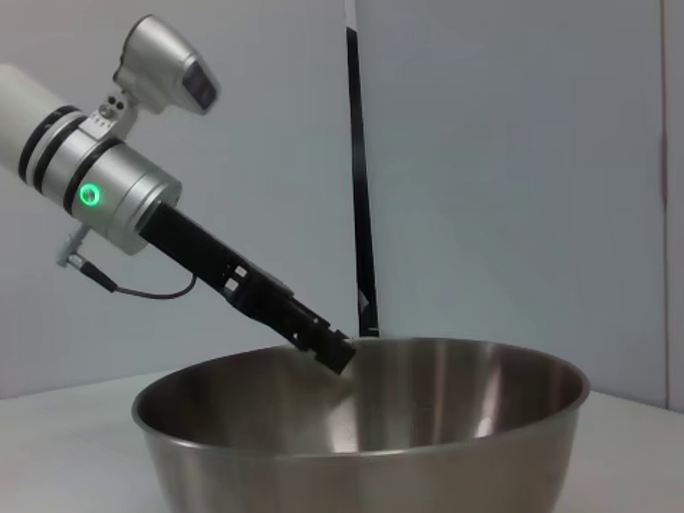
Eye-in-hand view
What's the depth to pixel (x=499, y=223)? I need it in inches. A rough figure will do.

32 in.

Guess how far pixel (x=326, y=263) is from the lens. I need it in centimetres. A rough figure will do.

98 cm.

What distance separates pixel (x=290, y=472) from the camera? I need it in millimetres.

331 mm.

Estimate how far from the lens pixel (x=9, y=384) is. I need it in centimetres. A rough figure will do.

82 cm.

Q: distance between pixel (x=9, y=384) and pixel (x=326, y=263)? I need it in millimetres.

361 mm.

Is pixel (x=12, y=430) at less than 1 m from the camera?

Yep.

